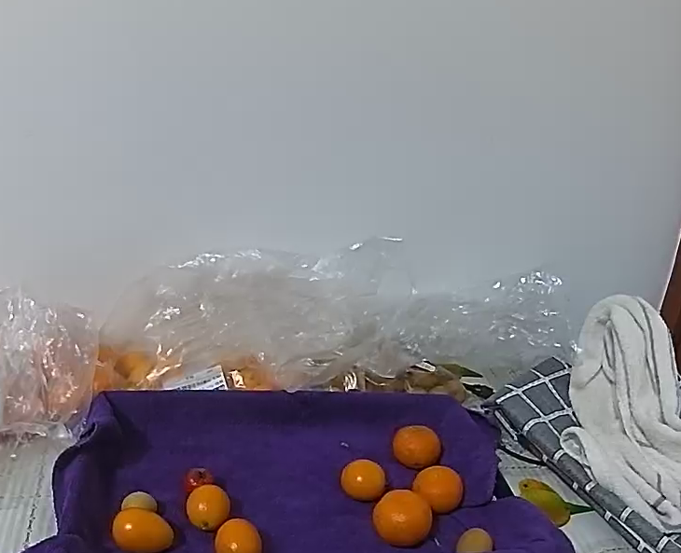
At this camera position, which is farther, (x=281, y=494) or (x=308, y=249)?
(x=308, y=249)

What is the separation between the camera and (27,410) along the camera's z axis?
427 millimetres

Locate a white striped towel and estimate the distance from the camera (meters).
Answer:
(660, 422), 0.442 meters

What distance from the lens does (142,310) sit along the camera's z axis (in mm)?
532

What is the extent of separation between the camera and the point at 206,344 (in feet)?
1.705

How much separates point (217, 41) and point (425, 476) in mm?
423

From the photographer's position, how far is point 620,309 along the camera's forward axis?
52.5 cm

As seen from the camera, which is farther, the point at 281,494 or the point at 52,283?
the point at 52,283

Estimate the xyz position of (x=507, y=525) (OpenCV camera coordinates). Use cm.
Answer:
(13.0, 17.9, 39.1)

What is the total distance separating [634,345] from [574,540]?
0.191m

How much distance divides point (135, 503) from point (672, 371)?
468 mm

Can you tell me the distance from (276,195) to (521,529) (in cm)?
37.7

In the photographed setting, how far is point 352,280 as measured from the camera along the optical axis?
21.69 inches

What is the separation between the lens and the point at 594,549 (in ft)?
1.319

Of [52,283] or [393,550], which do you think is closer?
[393,550]

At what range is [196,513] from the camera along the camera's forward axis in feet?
1.184

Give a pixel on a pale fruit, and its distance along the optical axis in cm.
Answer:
(473, 541), 36.7 cm

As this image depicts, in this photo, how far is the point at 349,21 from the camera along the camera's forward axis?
0.525 meters

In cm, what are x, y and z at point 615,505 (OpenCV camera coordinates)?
(23.9, 17.7, 42.2)
